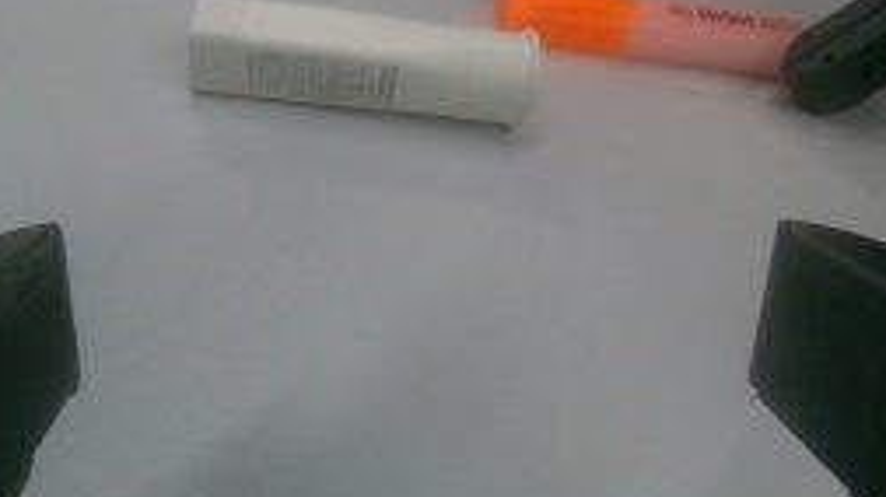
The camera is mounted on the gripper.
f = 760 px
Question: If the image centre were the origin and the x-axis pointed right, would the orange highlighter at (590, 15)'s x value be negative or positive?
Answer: Positive

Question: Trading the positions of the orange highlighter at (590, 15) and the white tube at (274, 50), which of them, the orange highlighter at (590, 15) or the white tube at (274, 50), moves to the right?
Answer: The white tube

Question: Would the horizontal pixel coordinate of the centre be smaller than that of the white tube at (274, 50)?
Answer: No

